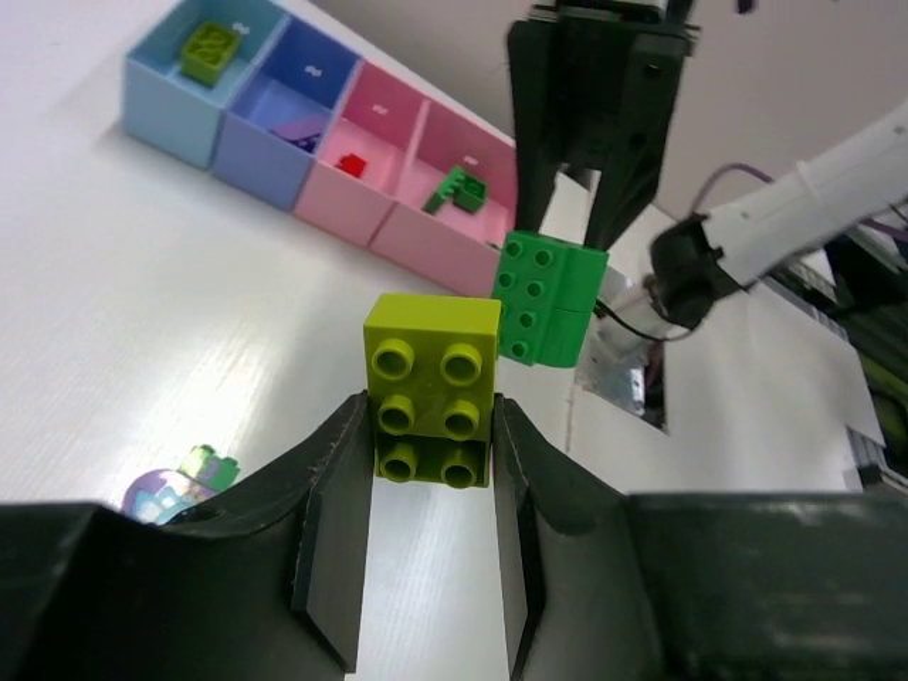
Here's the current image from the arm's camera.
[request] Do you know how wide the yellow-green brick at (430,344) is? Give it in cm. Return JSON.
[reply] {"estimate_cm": 3.0}
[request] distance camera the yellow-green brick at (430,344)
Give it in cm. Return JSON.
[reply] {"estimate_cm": 13.0}
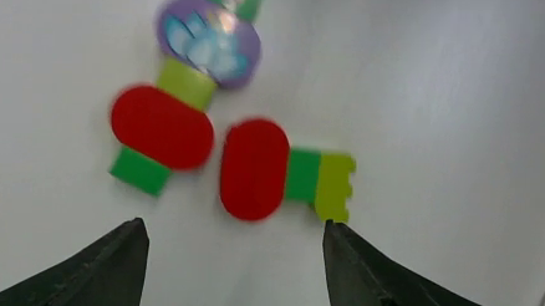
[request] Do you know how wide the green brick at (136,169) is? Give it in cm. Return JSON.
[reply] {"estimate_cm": 1.7}
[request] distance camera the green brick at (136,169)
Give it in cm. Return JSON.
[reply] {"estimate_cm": 28.4}
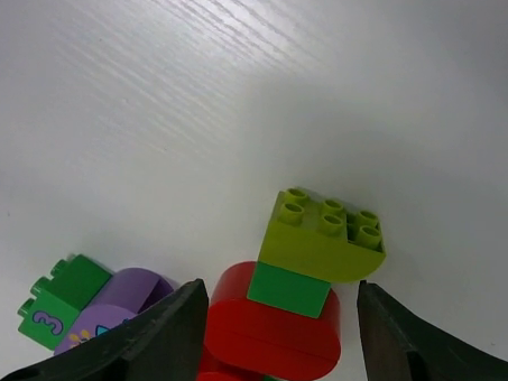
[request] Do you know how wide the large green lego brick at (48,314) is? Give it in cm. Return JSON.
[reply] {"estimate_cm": 2.4}
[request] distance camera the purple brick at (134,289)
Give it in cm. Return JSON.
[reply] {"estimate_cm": 20.5}
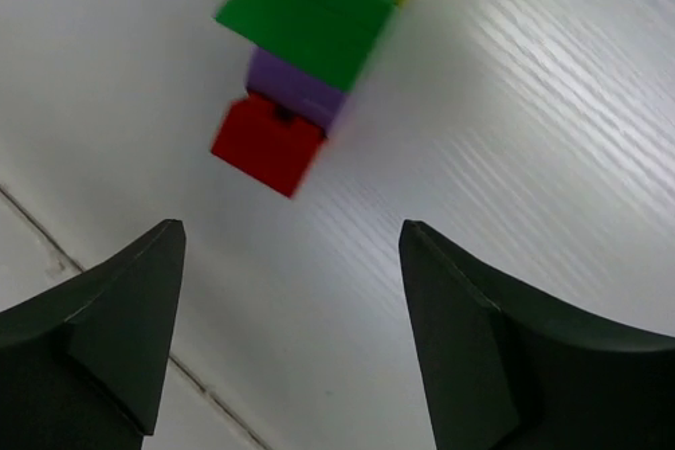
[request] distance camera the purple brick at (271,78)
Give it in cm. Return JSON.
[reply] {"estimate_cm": 16.4}
